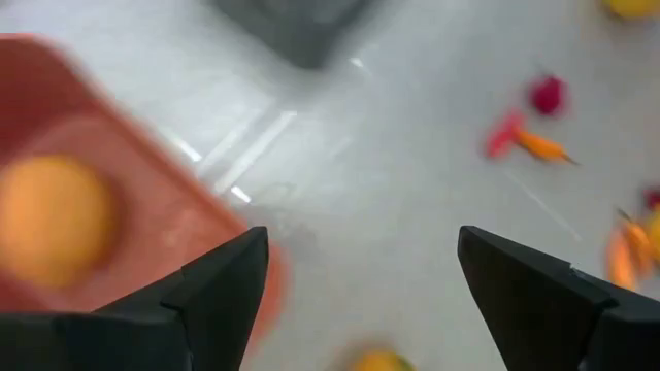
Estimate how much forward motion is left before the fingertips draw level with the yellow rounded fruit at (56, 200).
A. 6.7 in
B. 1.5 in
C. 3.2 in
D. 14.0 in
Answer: C
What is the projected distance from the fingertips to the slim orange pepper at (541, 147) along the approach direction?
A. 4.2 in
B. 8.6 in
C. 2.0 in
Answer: B
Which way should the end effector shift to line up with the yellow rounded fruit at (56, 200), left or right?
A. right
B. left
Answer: B
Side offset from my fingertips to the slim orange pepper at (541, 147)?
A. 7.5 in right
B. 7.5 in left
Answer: A
